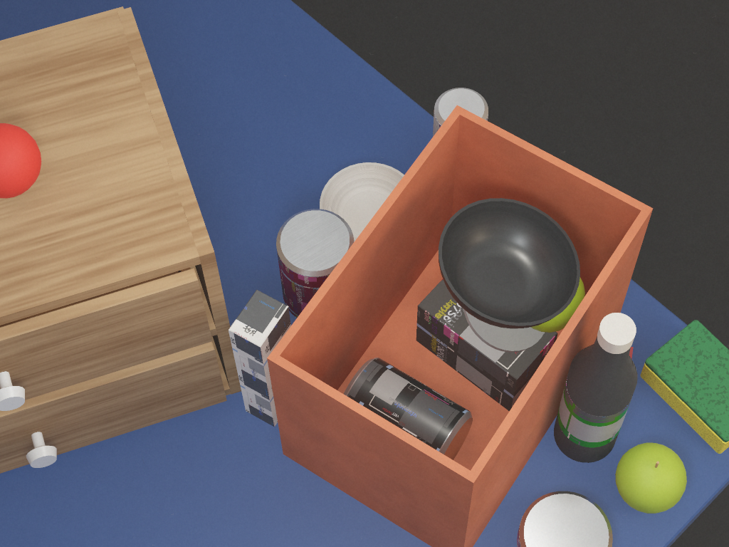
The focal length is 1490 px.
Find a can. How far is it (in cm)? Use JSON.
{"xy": [310, 253], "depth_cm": 140.4}
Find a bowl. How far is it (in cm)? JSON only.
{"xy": [508, 263], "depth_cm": 134.3}
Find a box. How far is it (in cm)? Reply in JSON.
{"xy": [255, 349], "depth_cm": 129.0}
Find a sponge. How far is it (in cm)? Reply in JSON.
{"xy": [694, 381], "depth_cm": 141.7}
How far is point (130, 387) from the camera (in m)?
1.34
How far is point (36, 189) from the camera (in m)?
1.24
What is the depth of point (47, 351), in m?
1.23
